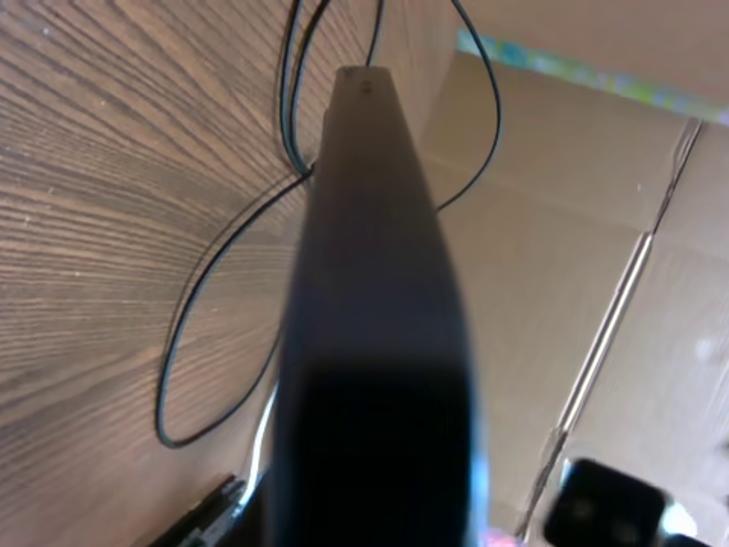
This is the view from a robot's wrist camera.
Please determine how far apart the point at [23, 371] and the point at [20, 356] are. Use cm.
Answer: 0.9 centimeters
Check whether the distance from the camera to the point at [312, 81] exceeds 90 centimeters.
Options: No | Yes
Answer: No
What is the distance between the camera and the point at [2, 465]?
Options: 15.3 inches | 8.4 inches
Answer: 8.4 inches
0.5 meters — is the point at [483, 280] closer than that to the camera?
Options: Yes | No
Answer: No
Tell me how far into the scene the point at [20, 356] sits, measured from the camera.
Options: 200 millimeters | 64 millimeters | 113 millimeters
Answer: 200 millimeters
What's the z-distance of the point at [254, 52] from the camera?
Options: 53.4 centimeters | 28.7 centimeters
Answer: 28.7 centimeters
